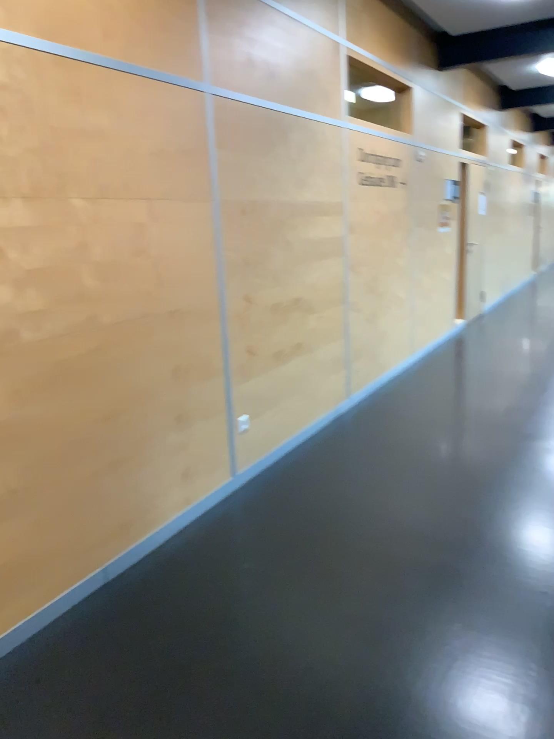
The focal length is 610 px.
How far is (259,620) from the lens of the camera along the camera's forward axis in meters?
2.24

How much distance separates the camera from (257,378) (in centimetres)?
366

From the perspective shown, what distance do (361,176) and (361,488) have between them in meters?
2.74

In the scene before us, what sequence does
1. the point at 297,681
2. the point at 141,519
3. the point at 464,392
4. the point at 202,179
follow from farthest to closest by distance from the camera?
1. the point at 464,392
2. the point at 202,179
3. the point at 141,519
4. the point at 297,681

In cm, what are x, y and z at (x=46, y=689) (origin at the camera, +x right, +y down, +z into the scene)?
(-73, 105, 196)

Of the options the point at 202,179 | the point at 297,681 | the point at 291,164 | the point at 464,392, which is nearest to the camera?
the point at 297,681

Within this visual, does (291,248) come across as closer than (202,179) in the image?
No

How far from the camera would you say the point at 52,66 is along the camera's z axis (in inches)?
86.6

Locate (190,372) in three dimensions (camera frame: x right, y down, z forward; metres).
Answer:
(-0.43, 0.06, 3.07)

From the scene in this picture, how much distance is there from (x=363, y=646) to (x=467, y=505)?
1.19 meters

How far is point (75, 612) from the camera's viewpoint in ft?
7.68

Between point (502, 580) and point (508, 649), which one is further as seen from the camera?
point (502, 580)

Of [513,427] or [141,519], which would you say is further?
[513,427]

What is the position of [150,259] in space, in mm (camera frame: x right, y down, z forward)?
(-559, -451, 2732)

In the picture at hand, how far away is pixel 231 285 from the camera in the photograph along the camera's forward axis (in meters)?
3.34

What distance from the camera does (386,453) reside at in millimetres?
3791

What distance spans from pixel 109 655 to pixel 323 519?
1.22 metres

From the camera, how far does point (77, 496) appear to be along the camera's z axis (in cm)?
244

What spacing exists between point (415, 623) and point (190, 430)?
4.70 ft

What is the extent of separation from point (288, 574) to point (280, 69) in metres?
2.89

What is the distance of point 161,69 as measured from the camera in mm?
2721

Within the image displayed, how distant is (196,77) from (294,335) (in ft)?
5.59

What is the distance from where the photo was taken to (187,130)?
9.55ft
